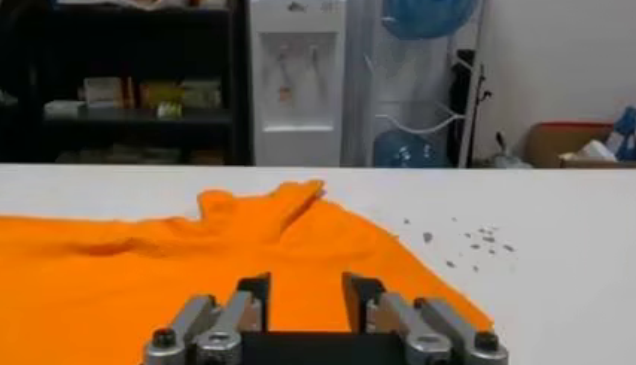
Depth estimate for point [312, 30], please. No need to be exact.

About 150 cm.

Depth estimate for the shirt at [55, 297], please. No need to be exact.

About 36 cm.

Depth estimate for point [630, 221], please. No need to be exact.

About 49 cm.

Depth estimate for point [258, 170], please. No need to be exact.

About 57 cm.

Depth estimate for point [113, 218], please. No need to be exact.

About 47 cm.

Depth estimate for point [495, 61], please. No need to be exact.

About 196 cm.

